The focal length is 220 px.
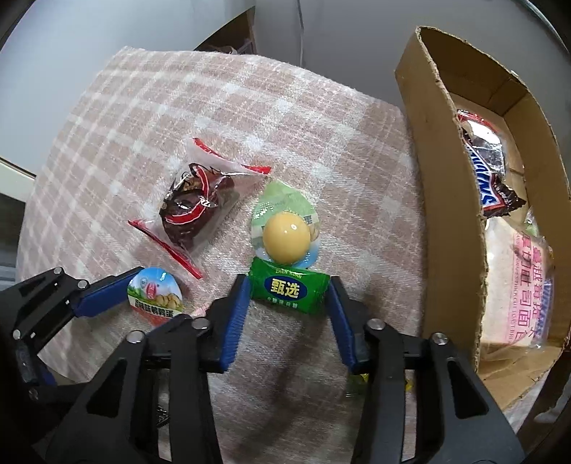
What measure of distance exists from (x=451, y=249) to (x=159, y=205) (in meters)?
0.178

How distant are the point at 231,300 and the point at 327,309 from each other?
5.1 cm

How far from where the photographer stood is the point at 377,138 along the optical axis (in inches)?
5.41

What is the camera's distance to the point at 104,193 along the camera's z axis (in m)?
0.140

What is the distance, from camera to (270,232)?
0.116 metres

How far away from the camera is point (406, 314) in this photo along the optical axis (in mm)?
119

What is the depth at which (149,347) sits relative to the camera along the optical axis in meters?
0.061

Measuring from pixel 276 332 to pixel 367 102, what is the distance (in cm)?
17.3

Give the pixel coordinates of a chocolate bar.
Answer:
[483,170]

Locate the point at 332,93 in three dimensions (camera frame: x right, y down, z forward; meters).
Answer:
(0.036, -0.106, 0.145)

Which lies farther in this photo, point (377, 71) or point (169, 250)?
point (377, 71)

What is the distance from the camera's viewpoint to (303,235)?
0.374 ft

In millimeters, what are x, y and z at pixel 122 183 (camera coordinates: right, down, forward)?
(-130, -37, 140)

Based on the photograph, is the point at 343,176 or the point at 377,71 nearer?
the point at 343,176

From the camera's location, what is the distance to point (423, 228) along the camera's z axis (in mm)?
127

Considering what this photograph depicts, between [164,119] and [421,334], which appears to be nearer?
[421,334]

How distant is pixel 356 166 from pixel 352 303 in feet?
0.280

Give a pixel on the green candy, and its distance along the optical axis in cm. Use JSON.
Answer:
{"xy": [288, 288], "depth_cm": 11.8}

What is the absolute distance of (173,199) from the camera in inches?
3.94
